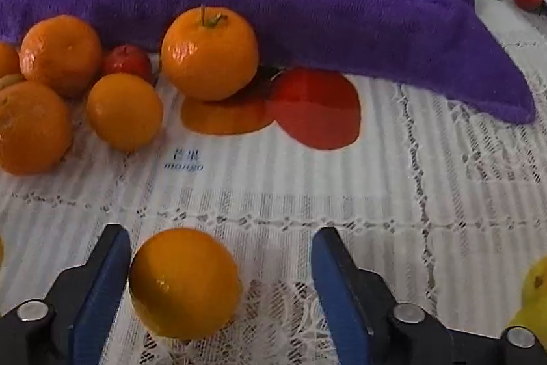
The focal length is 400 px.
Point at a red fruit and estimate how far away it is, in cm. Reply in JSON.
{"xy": [124, 58], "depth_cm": 18.7}
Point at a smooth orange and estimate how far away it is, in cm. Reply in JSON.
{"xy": [59, 54], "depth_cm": 17.8}
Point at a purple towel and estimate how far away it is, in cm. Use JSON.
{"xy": [395, 17], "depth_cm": 16.7}
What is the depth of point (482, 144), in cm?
15.6
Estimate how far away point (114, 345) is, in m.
0.116
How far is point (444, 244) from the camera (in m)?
0.129
